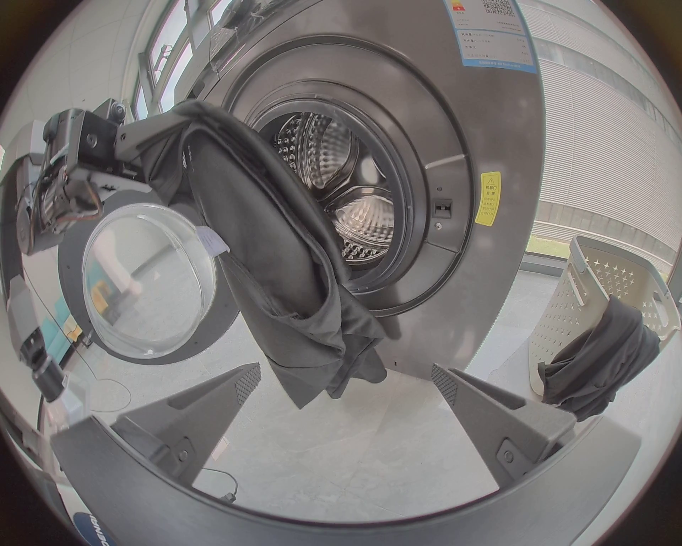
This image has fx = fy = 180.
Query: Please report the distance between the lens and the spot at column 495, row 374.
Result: It's 37.8 cm away.
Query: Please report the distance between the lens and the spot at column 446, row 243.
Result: It's 19.6 cm away.
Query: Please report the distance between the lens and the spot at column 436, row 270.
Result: It's 22.4 cm away.
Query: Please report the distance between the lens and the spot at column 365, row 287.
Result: It's 31.4 cm away.
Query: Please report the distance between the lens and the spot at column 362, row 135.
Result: It's 16.5 cm away.
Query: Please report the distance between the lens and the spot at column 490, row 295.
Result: It's 19.5 cm away.
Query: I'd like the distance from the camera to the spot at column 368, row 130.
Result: Close to 15.9 cm.
